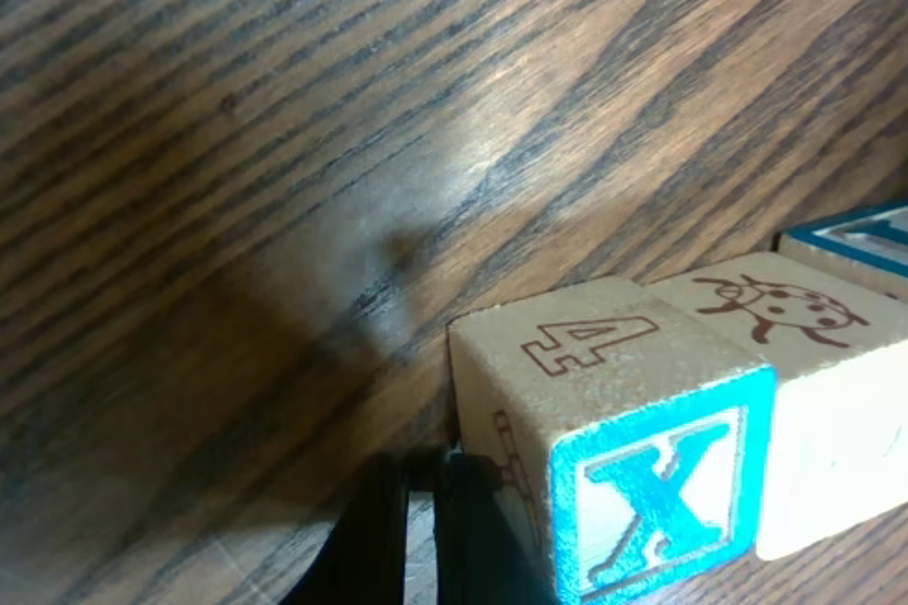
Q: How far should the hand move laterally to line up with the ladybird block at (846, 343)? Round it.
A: 0.06 meters right.
